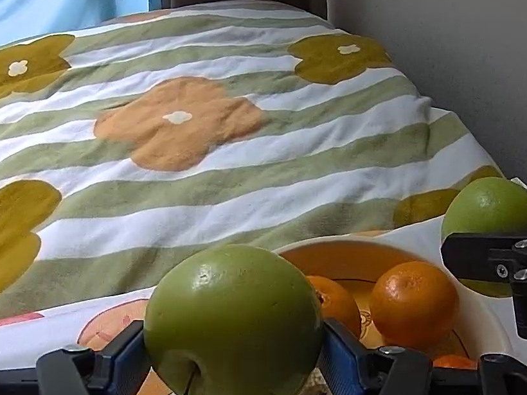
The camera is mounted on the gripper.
range the flower-patterned quilt near (59, 168) to the green apple near (231, 322) (inches):
27
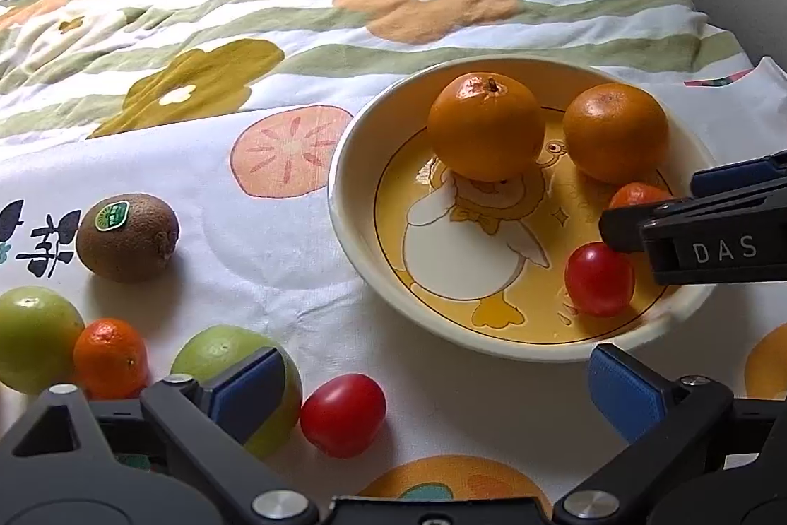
range the cherry tomato near (345, 411) to the flowered quilt near (172, 32) (inches):
33
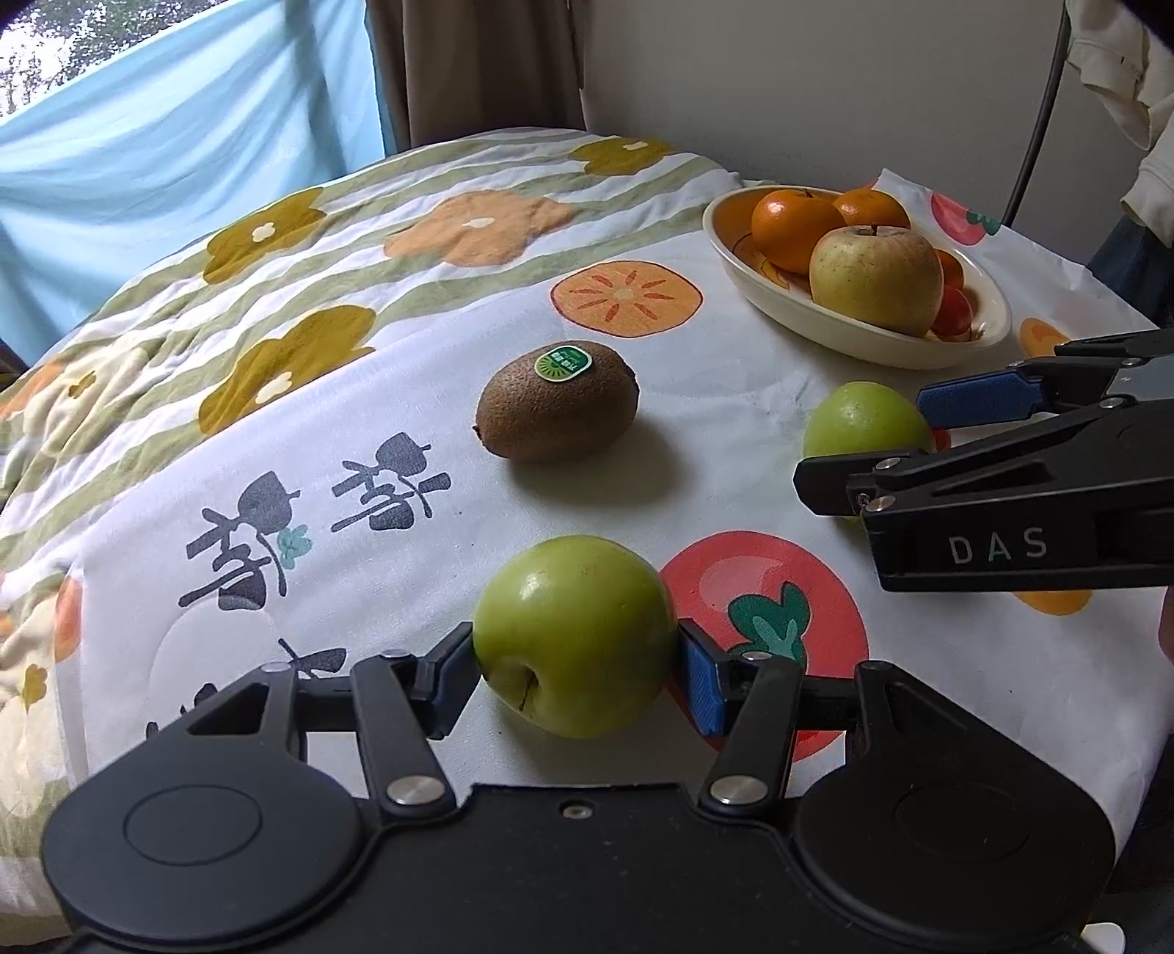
range the green apple near (577, 621) to the cloth near (462, 67) (inches):
58
